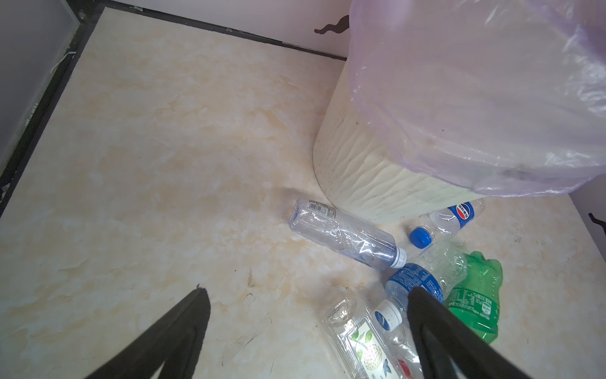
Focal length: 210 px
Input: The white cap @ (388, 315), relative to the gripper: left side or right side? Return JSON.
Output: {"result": "right"}
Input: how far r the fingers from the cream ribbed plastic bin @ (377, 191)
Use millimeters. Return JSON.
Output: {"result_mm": 192}
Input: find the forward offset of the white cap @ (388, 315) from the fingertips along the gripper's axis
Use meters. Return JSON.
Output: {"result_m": 0.114}
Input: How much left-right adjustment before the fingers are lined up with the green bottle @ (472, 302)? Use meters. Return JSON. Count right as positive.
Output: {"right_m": 0.250}
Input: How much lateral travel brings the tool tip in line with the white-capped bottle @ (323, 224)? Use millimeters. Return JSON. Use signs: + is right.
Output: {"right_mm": 27}
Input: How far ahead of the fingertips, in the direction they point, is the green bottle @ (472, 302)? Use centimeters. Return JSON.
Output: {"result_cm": 14.1}
